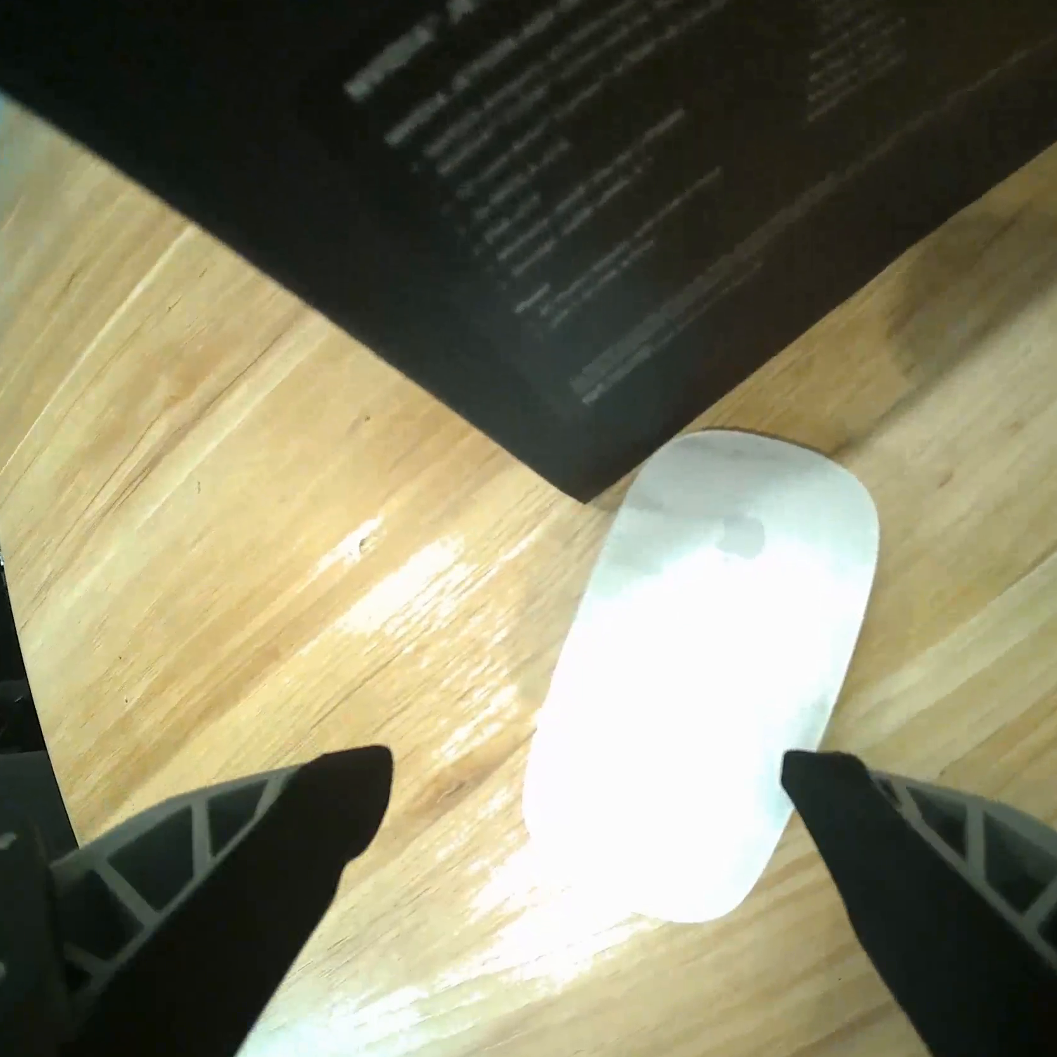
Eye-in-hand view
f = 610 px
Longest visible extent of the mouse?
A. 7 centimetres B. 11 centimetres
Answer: B
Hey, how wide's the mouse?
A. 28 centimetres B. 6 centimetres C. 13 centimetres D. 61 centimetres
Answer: B
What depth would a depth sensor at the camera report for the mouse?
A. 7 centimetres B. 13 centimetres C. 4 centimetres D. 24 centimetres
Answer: B
